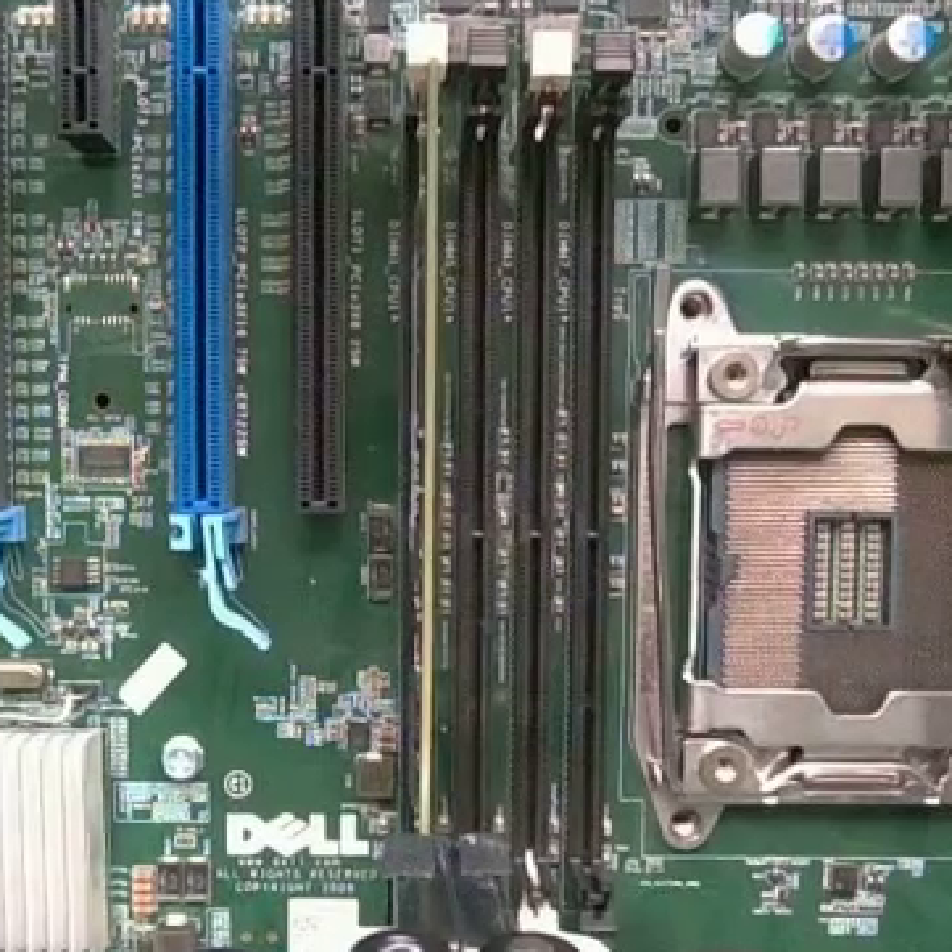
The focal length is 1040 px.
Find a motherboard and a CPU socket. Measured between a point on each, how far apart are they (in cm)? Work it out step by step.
Motherboard: pixel (425, 352), depth ≈ 17.9 cm
CPU socket: pixel (855, 494), depth ≈ 18.4 cm
Offset across the image ≈ 8.1 cm
Depth offset = 18.4 − 17.9 = 0.5 cm
Straight-line distance = √(offset across the image² + depth offset²) = √(8.1² + 0.5²) = 8.1 cm
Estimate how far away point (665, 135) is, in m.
0.184
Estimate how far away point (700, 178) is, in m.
0.179
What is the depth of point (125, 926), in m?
0.193
